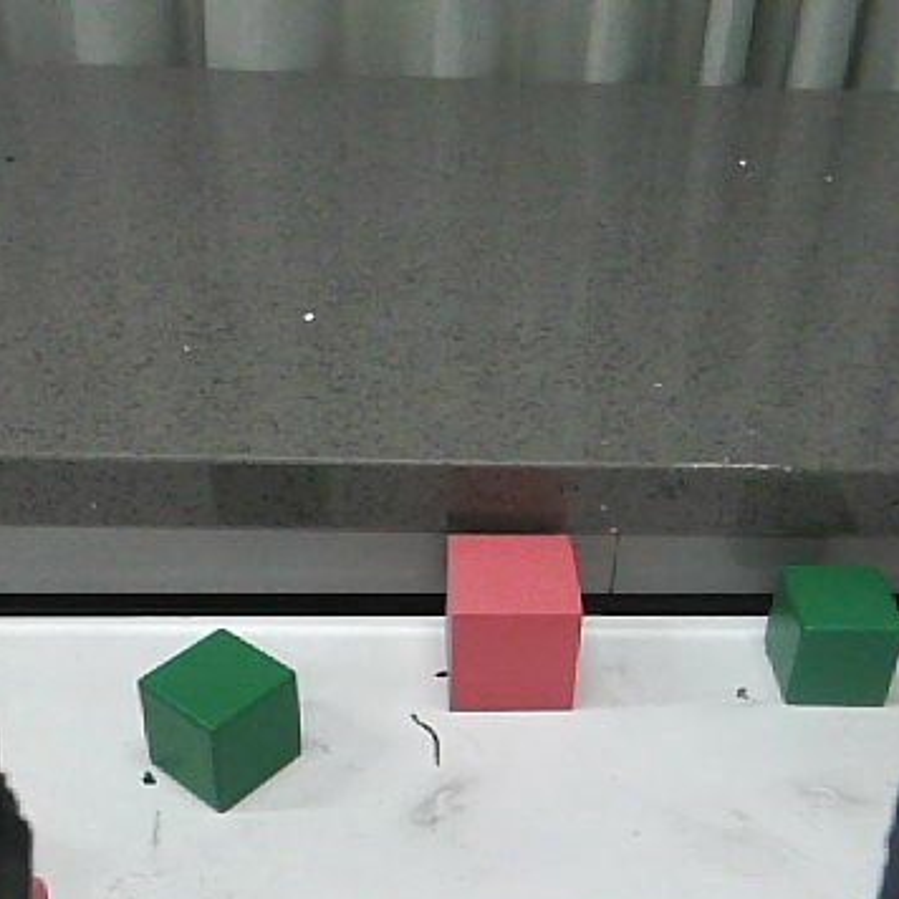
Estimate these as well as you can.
The green cube width? I need it in cm.
=> Somewhere near 7.5 cm.
